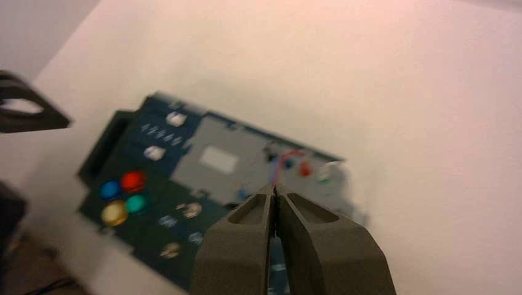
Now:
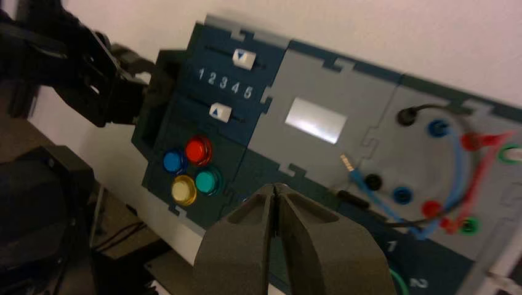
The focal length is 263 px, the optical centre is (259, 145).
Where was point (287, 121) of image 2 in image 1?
[201, 160]
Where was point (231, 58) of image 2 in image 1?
[167, 119]
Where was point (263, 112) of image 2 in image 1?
[184, 154]
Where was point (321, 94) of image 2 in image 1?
[224, 143]
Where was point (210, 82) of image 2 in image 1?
[151, 132]
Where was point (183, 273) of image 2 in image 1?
out of view
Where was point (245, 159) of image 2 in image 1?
[168, 186]
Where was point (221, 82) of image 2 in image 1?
[160, 132]
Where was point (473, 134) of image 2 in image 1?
[306, 167]
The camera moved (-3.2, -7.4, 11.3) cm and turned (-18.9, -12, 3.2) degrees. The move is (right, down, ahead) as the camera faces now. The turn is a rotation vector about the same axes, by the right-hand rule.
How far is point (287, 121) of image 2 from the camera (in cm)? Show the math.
In image 1: (201, 160)
Lens distortion: small
Corrected for the turn = (201, 160) rotated by (18.9, 12, -3.2) degrees = (255, 74)
Disparity in y = 74 − 121 = -47 px
Pixels from centre = 74 − 145 = -71 px
Depth = (focal length × move down − pixels from centre × move ahead) / disparity = (263 × (-7.4) − (-71) × 11.3) / (-47) = (-1946.2 − (-802.3)) / (-47) = -1143.9 / (-47) = 24.3 cm
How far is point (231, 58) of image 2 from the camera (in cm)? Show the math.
In image 1: (167, 119)
Lens distortion: small
Corrected for the turn = (167, 119) rotated by (18.9, 12, -3.2) degrees = (217, 33)
Disparity in y = 33 − 58 = -25 px
Pixels from centre = 33 − 145 = -112 px
Depth = (focal length × move down − pixels from centre × move ahead) / disparity = (263 × (-7.4) − (-112) × 11.3) / (-25) = (-1946.2 − (-1265.6)) / (-25) = -680.6 / (-25) = 27.2 cm
